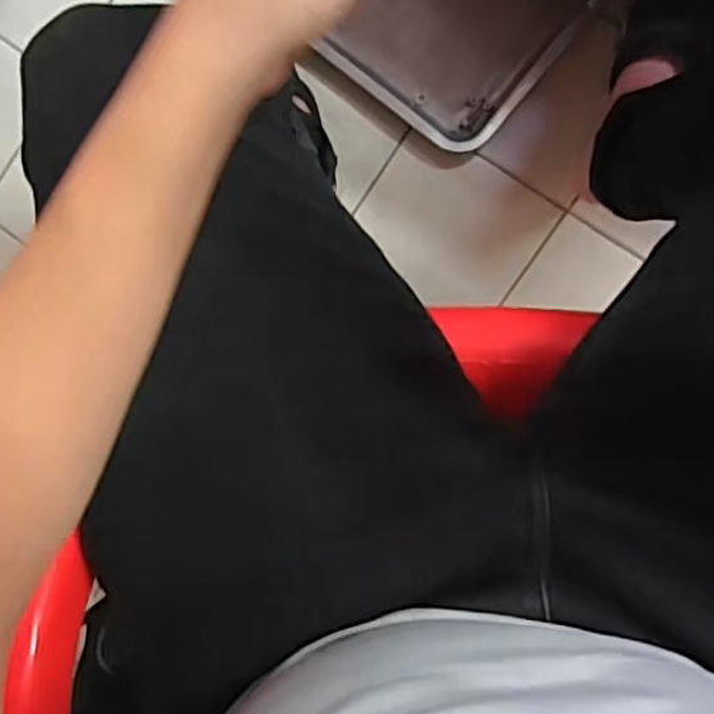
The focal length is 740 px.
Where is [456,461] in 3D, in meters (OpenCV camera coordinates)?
(0.044, 0.047, 0.360)

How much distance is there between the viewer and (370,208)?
2.749ft

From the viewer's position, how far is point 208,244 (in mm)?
325

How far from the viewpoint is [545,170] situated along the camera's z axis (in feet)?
2.718

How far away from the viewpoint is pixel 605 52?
2.603ft

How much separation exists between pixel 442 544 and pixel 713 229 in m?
0.207

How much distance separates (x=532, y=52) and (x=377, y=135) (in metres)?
0.189

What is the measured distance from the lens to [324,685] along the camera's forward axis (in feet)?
1.033

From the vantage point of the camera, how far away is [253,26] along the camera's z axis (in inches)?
8.53

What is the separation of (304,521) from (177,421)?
74 millimetres

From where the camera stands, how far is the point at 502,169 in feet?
2.708

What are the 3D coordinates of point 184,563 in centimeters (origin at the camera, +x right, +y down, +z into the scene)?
(-7.5, 8.6, 31.9)

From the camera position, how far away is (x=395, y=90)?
82.0cm

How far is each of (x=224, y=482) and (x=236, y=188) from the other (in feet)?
0.448

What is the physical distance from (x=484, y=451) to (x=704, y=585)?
0.100 meters

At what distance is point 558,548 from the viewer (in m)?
0.347

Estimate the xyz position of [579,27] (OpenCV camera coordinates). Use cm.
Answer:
(23.3, -35.3, 77.7)

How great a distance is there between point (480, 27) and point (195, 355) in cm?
66.8
